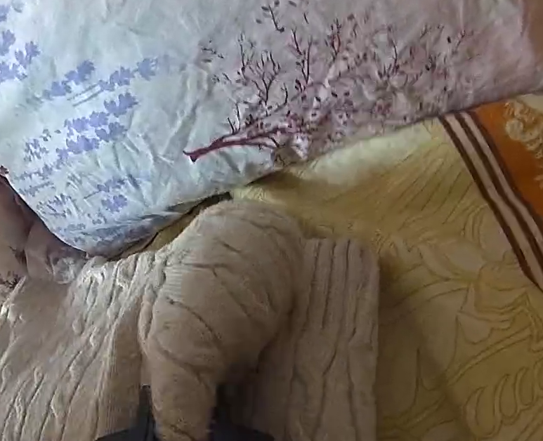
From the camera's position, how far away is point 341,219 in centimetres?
19.3

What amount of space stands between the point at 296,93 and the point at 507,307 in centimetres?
11.5

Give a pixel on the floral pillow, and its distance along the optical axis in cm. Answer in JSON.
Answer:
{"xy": [185, 9], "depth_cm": 14.5}

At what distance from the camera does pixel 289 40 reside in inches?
6.13

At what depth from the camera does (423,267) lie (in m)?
0.161

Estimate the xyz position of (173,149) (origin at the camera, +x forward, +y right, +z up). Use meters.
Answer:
(0.202, -0.046, 0.035)

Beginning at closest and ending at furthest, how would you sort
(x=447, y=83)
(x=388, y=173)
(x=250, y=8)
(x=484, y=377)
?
1. (x=484, y=377)
2. (x=250, y=8)
3. (x=447, y=83)
4. (x=388, y=173)

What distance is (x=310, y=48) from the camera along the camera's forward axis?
0.158m

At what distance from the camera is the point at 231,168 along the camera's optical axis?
8.38 inches

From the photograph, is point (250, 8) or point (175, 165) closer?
point (250, 8)

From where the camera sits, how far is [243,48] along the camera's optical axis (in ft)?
0.520

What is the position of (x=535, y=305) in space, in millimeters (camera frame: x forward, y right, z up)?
(129, 94, -24)

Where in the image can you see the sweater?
(220, 311)

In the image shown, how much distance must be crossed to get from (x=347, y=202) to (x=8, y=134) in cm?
18.2

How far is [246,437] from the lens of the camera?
88mm

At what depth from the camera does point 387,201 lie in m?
0.188

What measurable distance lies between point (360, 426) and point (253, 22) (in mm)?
138

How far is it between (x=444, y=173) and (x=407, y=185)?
0.018 meters

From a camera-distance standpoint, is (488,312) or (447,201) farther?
(447,201)
